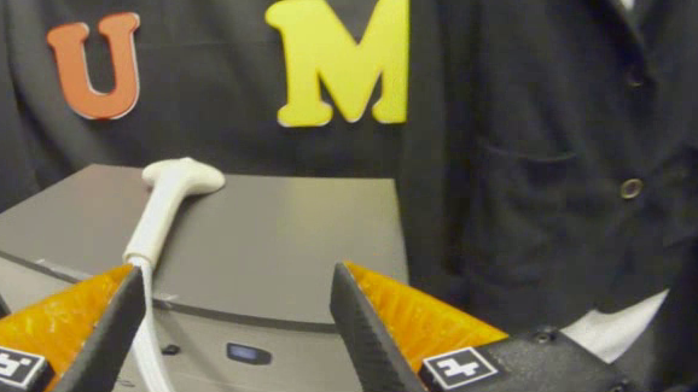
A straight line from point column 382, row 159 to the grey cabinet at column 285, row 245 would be 0.48 m long.
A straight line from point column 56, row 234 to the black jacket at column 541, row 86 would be 0.55 m long.
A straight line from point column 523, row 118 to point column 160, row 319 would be 0.38 m long.
